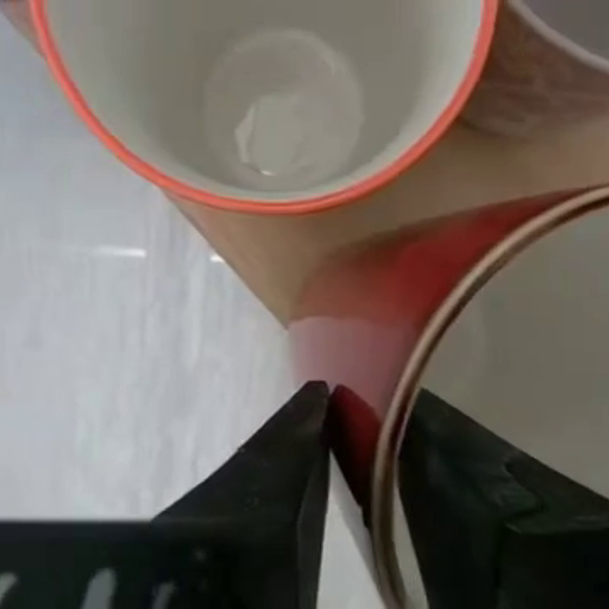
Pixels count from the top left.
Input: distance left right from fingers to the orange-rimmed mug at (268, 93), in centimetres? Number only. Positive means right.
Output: -3.1
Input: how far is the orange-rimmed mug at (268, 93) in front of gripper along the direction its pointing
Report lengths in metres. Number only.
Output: 0.119
